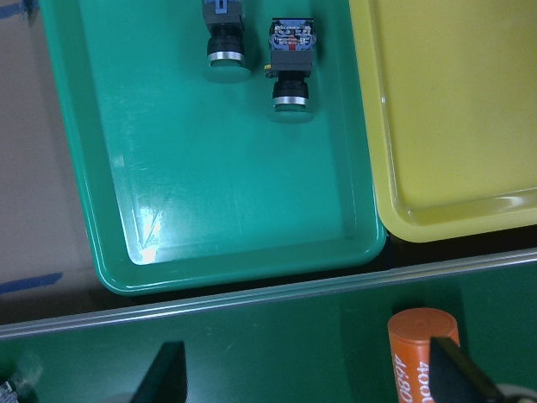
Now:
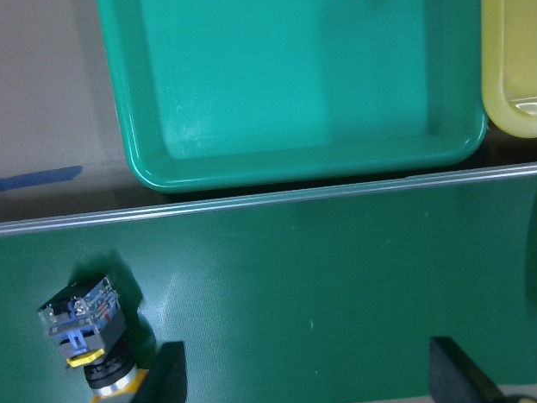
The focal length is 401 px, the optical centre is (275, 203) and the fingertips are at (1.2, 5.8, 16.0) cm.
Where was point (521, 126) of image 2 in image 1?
[410, 232]
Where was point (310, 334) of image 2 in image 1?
out of view
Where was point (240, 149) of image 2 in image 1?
[190, 255]
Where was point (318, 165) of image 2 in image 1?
[250, 269]
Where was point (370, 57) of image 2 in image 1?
[292, 177]
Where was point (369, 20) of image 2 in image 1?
[289, 148]
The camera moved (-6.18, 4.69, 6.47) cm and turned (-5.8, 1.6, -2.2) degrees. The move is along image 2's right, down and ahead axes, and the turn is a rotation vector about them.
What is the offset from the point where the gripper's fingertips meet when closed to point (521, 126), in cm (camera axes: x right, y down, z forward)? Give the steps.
In image 1: (410, 232)
Lens distortion: small
Corrected for the turn = (410, 232) rotated by (5.8, -1.6, 2.2) degrees = (397, 196)
Shift in x = 397 − 521 = -124 px
Pixels from centre = 397 − 275 = 122 px
Depth = (focal length × move right − pixels from centre × move ahead) / shift = (401 × (-6.18) − 122 × 6.47) / (-124) = (-2478.18 − 789.34) / (-124) = -3267.52 / (-124) = 26.4 cm
Right of the camera = (x − centre x) × depth / focal length = (521 − 275) × 26.4 / 401 = 16.2 cm
Down from the camera = (y − centre y) × depth / focal length = (126 − 203) × 26.4 / 401 = -5.1 cm
Offset = (right, down, depth) − fingertips = (16.2, -5.1, 26.4) − (1.2, 5.8, 16.0) = (15.0, -10.9, 10.4) cm
Between the fingers? no
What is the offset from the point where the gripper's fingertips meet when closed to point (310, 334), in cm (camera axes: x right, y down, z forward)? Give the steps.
In image 1: out of view, so can't triangulate
Depth by eye ≈ 26.2 cm
Right of the camera = (x − centre x) × depth / focal length = (310 − 275) × 26.2 / 401 = 2.3 cm
Down from the camera = (y − centre y) × depth / focal length = (334 − 203) × 26.2 / 401 = 8.6 cm
Offset = (right, down, depth) − fingertips = (2.3, 8.6, 26.2) − (1.2, 5.8, 16.0) = (1.1, 2.8, 10.2) cm
Between the fingers? no
